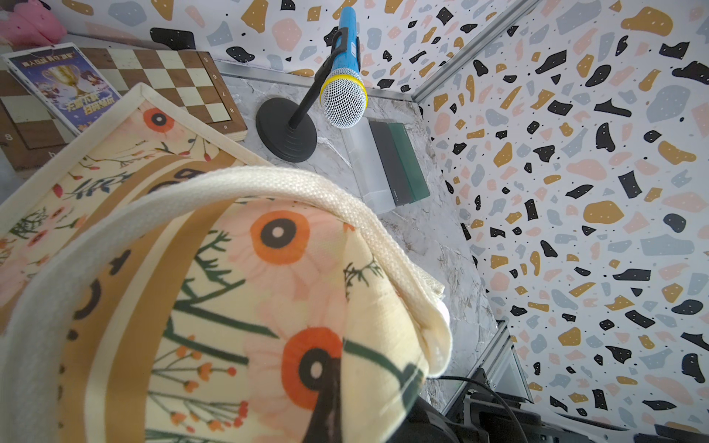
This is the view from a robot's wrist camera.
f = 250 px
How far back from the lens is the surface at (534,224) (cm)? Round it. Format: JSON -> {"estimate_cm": 69}
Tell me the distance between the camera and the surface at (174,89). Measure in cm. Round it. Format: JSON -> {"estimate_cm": 33}
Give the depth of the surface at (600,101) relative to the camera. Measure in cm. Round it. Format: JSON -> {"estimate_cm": 55}
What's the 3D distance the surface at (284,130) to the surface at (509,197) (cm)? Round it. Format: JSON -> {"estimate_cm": 64}
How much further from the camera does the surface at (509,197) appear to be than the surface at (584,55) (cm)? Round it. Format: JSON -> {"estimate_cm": 16}
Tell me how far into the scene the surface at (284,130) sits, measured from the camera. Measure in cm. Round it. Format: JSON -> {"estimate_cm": 44}
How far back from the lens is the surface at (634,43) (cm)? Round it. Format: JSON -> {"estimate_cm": 50}
